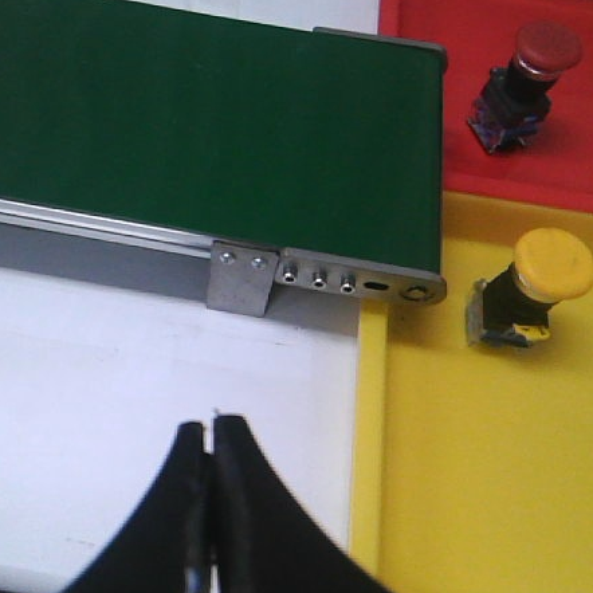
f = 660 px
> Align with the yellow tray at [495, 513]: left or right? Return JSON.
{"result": "right"}
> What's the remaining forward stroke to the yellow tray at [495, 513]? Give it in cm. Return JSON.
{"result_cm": 17.3}
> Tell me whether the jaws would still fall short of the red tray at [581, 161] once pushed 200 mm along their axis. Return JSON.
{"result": true}
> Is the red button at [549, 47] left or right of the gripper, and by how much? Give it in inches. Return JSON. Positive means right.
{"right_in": 7.4}
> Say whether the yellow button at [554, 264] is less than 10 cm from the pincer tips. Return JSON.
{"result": false}
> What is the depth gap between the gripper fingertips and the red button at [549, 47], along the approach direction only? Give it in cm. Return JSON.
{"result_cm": 30.4}
